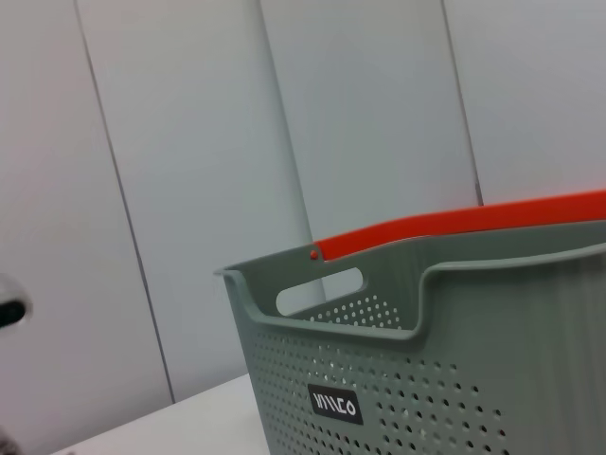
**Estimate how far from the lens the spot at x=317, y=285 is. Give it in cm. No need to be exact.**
97cm.

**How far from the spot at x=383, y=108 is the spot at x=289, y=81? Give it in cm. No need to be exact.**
23cm.

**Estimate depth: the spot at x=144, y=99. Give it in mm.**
840mm.

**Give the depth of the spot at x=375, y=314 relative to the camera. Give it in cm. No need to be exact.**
61cm.

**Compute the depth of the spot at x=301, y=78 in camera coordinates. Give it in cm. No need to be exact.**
85cm.

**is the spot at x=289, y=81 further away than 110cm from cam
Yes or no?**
No.

